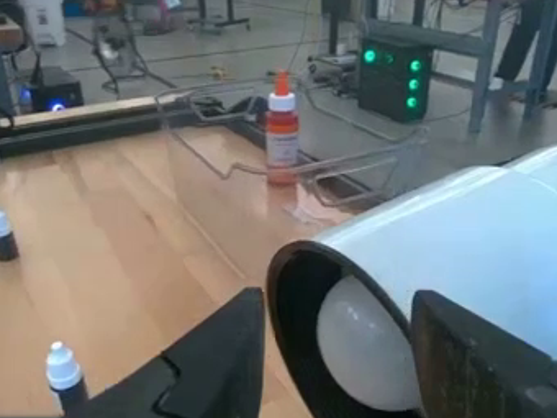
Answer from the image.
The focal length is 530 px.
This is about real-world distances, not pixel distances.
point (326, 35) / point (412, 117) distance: 110.3 cm
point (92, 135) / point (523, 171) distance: 62.3 cm
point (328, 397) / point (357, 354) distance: 4.2 cm
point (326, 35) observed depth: 410.5 cm
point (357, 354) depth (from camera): 19.4 cm
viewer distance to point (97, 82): 330.0 cm
